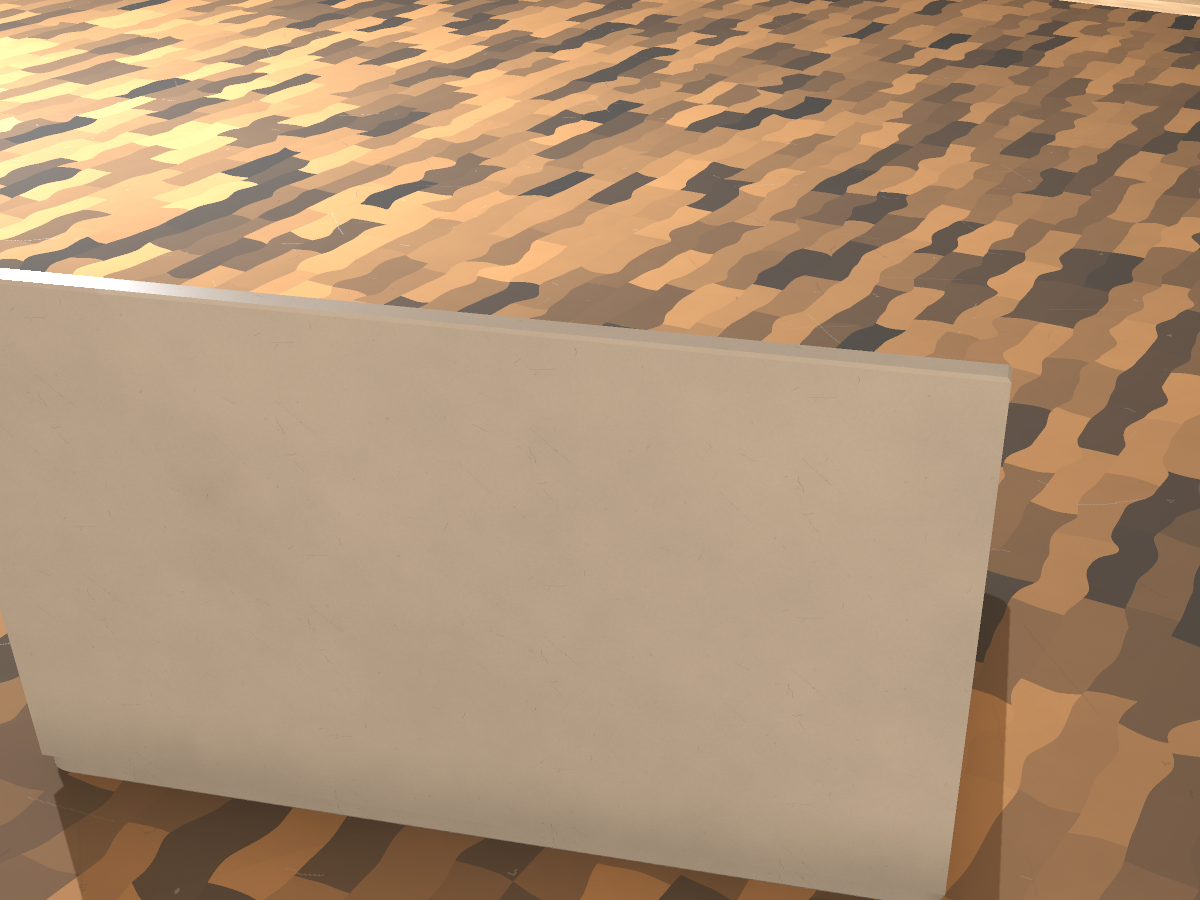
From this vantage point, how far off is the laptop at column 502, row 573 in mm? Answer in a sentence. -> Its depth is about 511mm.
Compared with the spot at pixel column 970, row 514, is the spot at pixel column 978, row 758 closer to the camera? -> Nope
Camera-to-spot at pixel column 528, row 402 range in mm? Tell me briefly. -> Depth: 474mm.
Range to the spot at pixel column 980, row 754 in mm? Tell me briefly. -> Around 625mm.
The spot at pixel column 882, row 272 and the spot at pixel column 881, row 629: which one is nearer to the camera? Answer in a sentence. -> The spot at pixel column 881, row 629 is in front.
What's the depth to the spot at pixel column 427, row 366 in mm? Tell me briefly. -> 474mm.
